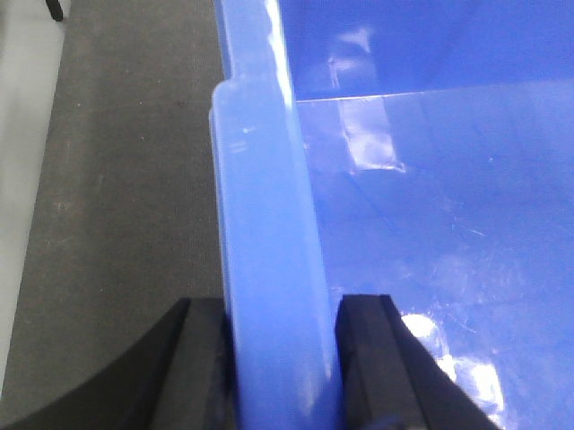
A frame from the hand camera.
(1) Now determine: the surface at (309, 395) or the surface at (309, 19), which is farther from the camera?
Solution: The surface at (309, 19)
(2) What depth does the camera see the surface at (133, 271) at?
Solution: Around 44.0cm
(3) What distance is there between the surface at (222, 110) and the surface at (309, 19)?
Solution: Around 15.7cm
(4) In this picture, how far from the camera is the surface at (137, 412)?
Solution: Around 6.5cm
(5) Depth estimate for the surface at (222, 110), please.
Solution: Around 11.4cm
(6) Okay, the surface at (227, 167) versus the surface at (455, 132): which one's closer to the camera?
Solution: The surface at (227, 167)
